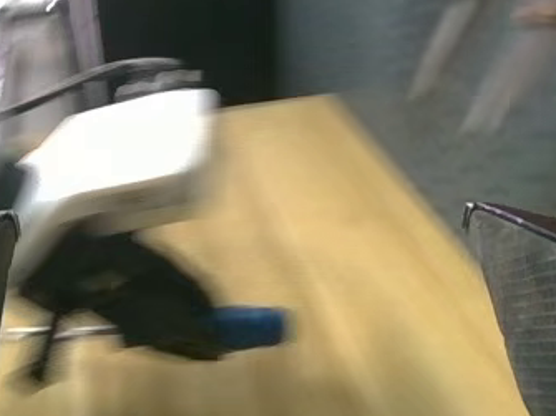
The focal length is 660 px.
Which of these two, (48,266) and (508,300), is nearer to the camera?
(508,300)

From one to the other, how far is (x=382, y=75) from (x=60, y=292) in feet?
1.095

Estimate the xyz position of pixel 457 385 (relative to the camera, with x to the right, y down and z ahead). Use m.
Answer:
(0.088, 0.088, 0.346)

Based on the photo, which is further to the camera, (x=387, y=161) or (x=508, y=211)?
(x=387, y=161)

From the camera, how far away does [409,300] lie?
39.9cm

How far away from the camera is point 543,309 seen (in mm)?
90

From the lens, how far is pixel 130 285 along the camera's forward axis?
262mm

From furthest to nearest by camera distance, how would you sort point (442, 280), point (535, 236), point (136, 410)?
point (442, 280) → point (136, 410) → point (535, 236)

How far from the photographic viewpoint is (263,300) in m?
0.396

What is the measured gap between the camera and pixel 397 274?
1.377 ft

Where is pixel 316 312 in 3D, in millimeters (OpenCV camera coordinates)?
(21, 60, 388)

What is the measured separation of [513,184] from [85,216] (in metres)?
0.242

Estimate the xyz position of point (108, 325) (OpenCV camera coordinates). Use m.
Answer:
(-0.070, 0.049, 0.269)

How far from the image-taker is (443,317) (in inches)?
15.30

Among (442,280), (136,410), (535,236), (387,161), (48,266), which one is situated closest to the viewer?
(535,236)

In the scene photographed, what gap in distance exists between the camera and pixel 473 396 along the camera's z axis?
0.341 metres

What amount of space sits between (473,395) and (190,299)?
15.5 cm

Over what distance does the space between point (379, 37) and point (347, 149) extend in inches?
3.95

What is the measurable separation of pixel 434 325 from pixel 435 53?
6.65 inches

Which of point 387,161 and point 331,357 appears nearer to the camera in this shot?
point 331,357

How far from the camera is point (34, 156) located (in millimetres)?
248

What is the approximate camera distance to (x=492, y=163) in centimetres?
38.6

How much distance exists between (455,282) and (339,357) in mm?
99
